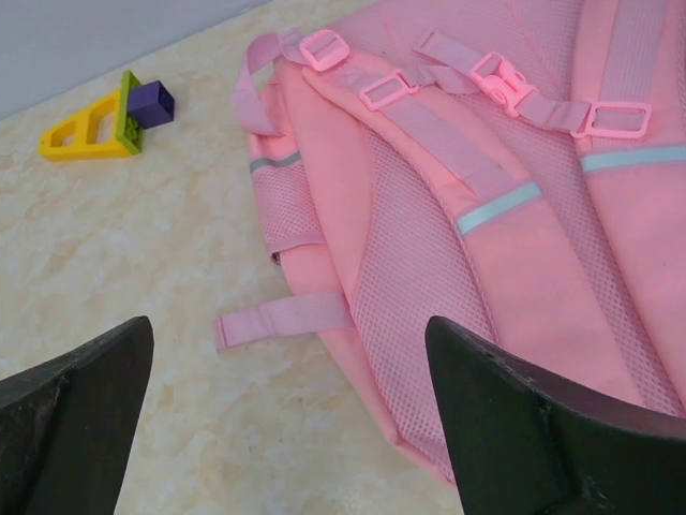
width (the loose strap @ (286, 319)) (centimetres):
3
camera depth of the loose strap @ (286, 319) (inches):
12
